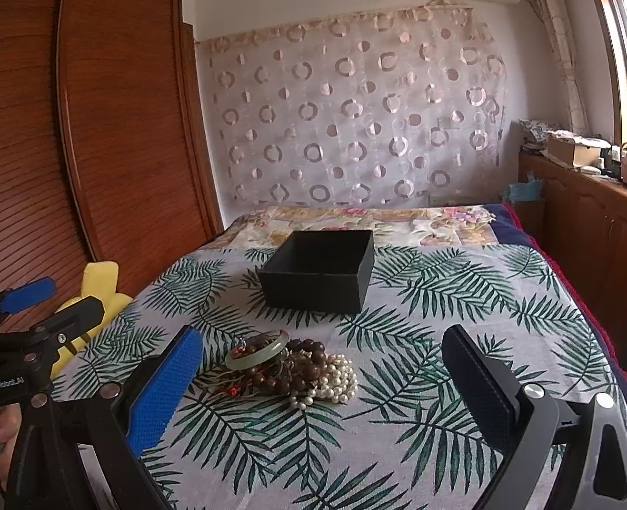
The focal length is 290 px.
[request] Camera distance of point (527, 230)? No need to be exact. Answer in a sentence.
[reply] Along the camera's viewing axis, point (527, 230) is 5 ft out.
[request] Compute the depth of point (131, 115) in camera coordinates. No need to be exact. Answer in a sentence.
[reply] By my estimate, point (131, 115) is 3 ft from the camera.
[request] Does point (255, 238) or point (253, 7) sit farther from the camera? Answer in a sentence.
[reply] Of point (255, 238) and point (253, 7), the more distant from the viewpoint is point (253, 7).
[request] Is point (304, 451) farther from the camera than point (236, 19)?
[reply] No.
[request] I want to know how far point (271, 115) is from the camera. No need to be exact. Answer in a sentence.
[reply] Point (271, 115) lies at roughly 7 ft from the camera.
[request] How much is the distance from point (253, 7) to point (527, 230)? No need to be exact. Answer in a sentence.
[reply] The 3D distance between point (253, 7) and point (527, 230) comes to 9 ft.
